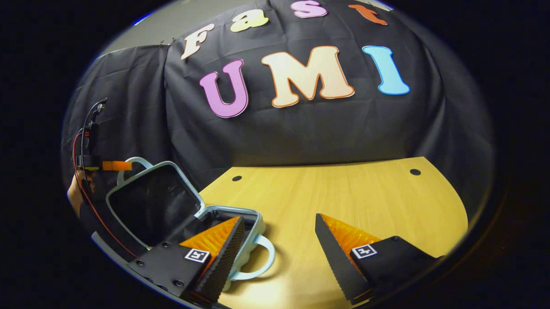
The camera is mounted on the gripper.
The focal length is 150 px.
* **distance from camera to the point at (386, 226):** 26.2 cm
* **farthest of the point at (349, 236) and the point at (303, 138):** the point at (303, 138)
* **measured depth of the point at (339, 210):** 38.9 cm
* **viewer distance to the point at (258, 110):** 64.7 cm
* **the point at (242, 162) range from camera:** 80.0 cm
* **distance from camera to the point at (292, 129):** 64.5 cm
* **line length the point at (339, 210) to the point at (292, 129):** 43.1 cm
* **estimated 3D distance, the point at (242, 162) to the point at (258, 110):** 33.9 cm
